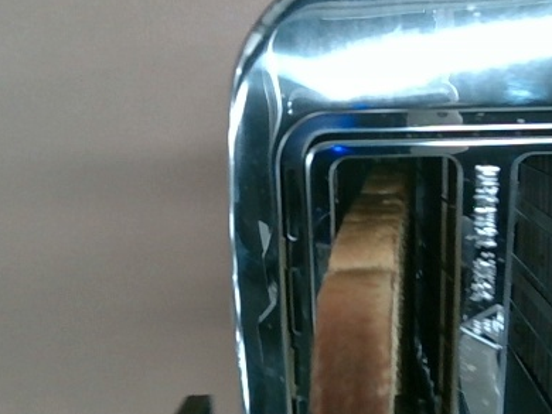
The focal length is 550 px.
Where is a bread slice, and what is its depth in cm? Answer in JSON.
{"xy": [357, 304], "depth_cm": 13.0}
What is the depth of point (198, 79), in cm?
32.7
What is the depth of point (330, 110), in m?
0.150
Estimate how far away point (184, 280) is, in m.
0.359
